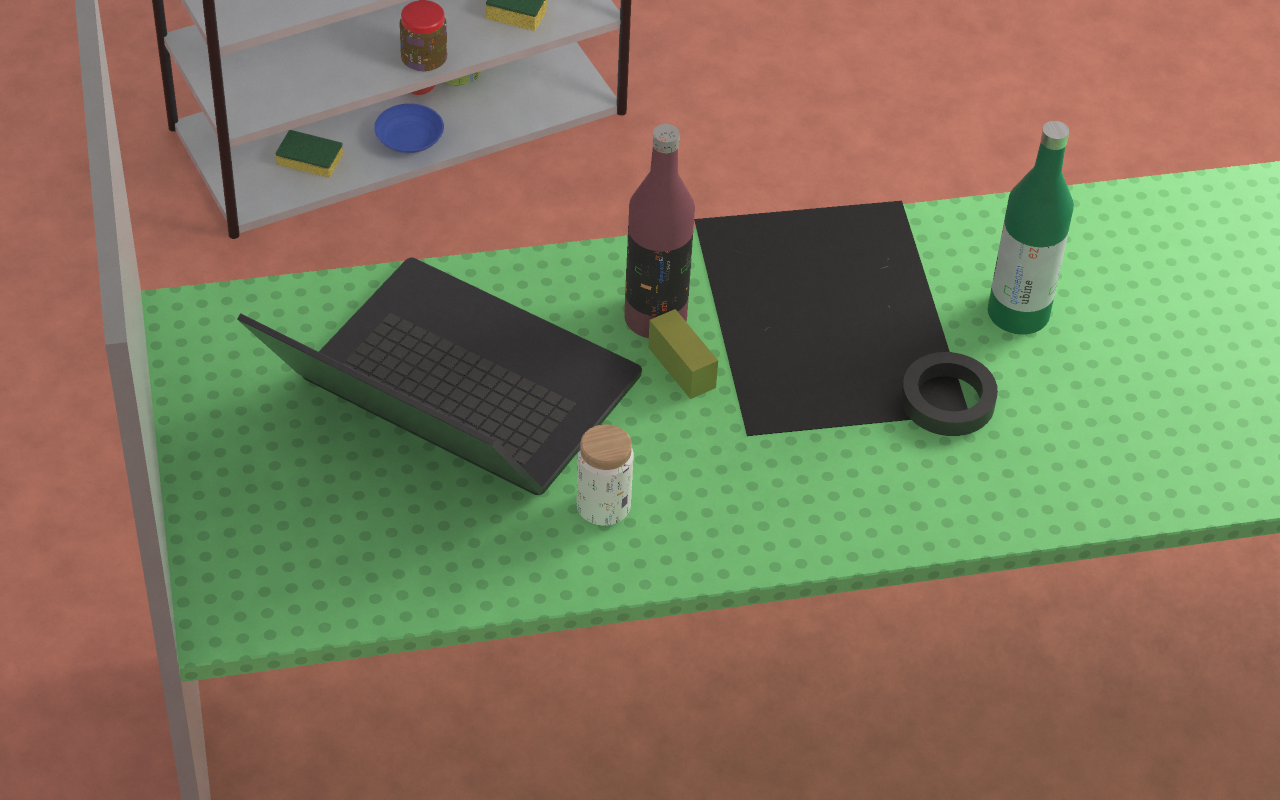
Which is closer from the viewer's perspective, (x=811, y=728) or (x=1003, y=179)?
(x=811, y=728)

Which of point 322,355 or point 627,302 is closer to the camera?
point 322,355

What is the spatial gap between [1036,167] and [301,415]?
0.894 m

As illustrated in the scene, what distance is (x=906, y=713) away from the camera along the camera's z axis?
3814 millimetres

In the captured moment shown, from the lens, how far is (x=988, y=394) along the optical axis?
3.173 m

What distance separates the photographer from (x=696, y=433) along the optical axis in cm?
315.1

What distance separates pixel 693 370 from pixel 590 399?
125 millimetres

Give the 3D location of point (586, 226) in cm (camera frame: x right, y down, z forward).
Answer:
(-8.7, -28.3, 442.7)

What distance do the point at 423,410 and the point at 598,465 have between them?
20.7 centimetres

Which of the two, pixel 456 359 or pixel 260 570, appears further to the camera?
pixel 456 359

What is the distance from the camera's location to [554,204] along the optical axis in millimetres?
4458

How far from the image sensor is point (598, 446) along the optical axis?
298.4 centimetres

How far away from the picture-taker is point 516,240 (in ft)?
14.435

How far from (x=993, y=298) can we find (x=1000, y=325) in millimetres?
35

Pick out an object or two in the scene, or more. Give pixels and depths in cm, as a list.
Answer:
- laptop (466,373): 318.3 cm

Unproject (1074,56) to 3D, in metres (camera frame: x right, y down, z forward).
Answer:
(0.760, -0.601, 4.745)

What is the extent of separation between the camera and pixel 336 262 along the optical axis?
14.282ft

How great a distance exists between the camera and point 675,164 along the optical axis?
3070mm
